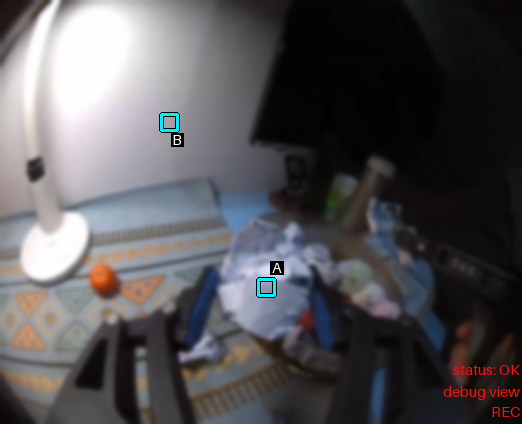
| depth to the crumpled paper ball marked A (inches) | 3.5 |
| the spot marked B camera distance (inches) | 11.8 |
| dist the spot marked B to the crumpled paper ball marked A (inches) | 13.2 |
